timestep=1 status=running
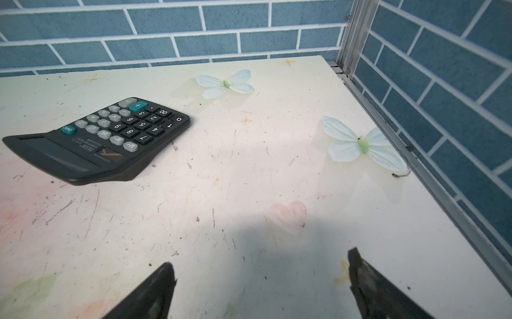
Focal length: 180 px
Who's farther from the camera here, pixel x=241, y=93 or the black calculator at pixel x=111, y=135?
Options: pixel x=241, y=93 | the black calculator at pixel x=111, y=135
pixel x=241, y=93
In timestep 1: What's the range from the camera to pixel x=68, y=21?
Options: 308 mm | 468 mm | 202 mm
308 mm
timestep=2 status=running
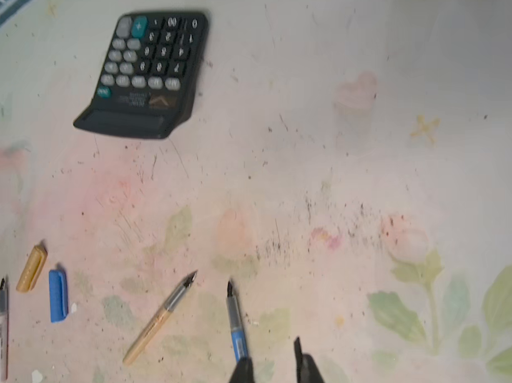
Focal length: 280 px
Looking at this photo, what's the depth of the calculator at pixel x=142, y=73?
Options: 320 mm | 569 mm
320 mm
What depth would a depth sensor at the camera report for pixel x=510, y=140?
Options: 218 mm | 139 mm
218 mm
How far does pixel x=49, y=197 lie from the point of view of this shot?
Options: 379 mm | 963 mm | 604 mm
379 mm
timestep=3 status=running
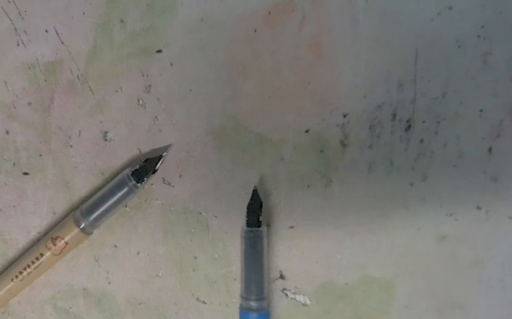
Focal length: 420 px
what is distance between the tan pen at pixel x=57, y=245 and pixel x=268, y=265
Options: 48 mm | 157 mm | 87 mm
87 mm
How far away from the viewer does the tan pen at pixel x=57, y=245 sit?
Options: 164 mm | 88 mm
164 mm
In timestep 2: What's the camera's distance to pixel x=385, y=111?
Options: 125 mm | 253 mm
253 mm
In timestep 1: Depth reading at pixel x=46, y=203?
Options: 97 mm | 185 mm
185 mm
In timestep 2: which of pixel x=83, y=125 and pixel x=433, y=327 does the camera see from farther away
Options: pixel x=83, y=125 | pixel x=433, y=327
pixel x=83, y=125
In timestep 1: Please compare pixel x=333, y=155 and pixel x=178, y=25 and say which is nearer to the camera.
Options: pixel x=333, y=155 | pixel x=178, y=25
pixel x=333, y=155
